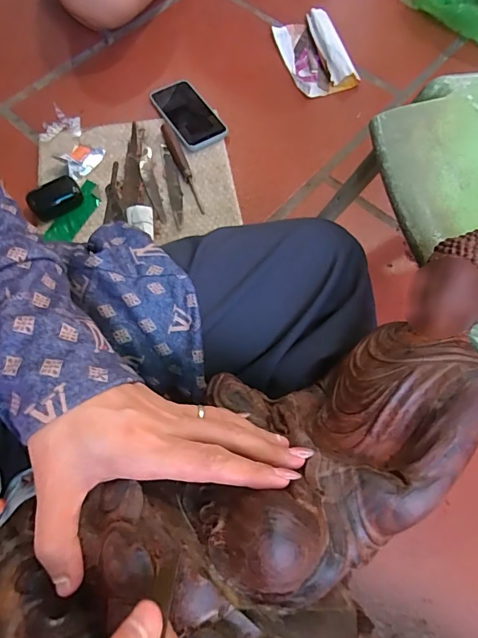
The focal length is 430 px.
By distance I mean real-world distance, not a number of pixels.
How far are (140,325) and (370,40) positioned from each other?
33.74 inches

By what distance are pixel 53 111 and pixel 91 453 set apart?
68.2cm

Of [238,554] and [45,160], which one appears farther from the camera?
[45,160]

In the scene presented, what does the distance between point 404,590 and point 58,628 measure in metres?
0.385

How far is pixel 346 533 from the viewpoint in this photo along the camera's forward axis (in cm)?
24.7

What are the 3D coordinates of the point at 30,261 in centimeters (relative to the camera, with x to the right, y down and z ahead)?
(-13.4, -3.8, 27.8)

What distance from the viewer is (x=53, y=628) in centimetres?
24.1

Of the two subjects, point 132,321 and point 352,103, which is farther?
point 352,103

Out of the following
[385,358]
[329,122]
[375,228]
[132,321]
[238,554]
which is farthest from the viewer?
[329,122]

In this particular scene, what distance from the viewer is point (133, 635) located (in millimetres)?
173

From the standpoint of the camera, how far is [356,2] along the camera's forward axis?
0.828 meters

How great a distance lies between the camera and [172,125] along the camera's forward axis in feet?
2.283

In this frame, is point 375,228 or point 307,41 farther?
point 307,41

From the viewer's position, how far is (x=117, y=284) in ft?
1.110

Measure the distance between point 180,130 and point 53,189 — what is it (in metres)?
0.225

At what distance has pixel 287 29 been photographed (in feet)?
2.568

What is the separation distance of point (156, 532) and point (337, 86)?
0.763 metres

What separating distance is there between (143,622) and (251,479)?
0.079m

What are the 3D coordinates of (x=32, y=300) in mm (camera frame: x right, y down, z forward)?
(-126, -13, 265)

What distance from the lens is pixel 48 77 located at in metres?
0.752

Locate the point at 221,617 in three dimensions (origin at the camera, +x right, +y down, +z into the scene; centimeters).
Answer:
(-0.8, 13.9, 21.6)

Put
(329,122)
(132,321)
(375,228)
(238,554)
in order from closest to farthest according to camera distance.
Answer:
(238,554), (132,321), (375,228), (329,122)

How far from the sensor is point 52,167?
677 millimetres
